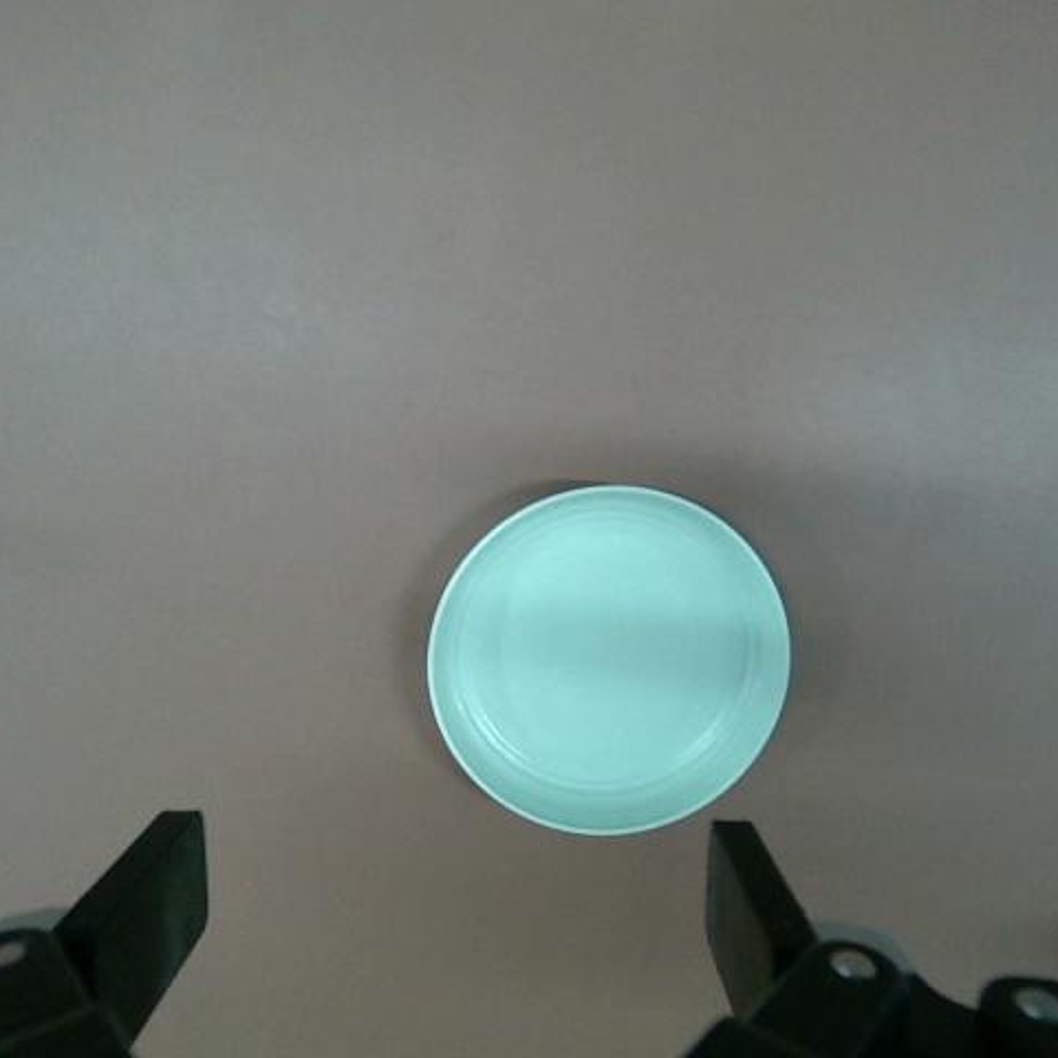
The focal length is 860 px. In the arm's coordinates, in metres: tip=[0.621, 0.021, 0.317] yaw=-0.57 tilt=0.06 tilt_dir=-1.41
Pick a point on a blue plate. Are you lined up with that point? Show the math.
Blue plate: at (609, 649)
Going straight down, the gripper lands at: (469, 579)
Error right in the picture ~ 0.080 m
Error up in the picture ~ -0.046 m
Picture right, in the arm's axes = (cos(yaw), sin(yaw)) = (cos(-0.57), sin(-0.57)) = (0.842, -0.540)
Picture up, in the arm's axes = (-sin(yaw), cos(yaw)) = (0.540, 0.842)
Move = error right * picture right + error up * picture up = 0.080 * (0.842, -0.540) + (-0.046) * (0.540, 0.842) = (0.043, -0.082) m
Goal = tip + move = (0.621, 0.021) + (0.043, -0.082) = (0.664, -0.061) m
Length of the move = sqrt(0.043**2 + (-0.082)**2) = 0.093 m
Lined up (within 0.02 m)? 0.093 >= 0.02, so no
